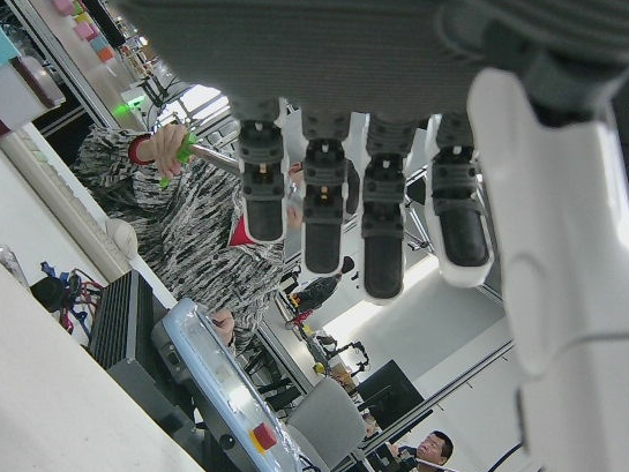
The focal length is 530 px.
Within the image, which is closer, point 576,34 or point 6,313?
point 576,34

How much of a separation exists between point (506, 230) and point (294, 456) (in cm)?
76.6

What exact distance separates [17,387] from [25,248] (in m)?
0.373

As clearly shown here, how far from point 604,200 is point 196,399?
581 millimetres

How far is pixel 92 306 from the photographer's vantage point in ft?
2.246

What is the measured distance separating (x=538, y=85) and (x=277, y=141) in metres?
0.127

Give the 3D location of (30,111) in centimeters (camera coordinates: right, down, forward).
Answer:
(-30.0, -13.2, 57.3)

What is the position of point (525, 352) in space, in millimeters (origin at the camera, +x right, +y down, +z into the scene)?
(29, 16, 72)

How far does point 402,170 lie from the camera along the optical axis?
0.192m

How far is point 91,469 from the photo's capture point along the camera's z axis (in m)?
0.316

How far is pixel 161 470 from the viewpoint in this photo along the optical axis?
15.47 inches

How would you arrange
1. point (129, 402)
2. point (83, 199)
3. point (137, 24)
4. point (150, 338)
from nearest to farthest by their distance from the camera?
point (137, 24) → point (129, 402) → point (150, 338) → point (83, 199)

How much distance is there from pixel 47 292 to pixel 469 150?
51.6 centimetres

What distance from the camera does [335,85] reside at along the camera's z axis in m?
0.088

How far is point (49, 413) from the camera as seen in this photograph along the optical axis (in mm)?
312

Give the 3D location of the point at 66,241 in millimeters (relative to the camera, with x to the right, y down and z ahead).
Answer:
(-349, 8, 760)

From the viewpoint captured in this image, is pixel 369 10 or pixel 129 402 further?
pixel 129 402

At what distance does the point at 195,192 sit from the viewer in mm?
1284

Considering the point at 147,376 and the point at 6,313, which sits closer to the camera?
the point at 6,313

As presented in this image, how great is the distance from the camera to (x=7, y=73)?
549mm

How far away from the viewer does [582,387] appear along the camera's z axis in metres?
0.065

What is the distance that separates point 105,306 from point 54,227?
0.160 m

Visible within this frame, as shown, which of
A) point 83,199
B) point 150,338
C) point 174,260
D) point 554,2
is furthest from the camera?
point 174,260
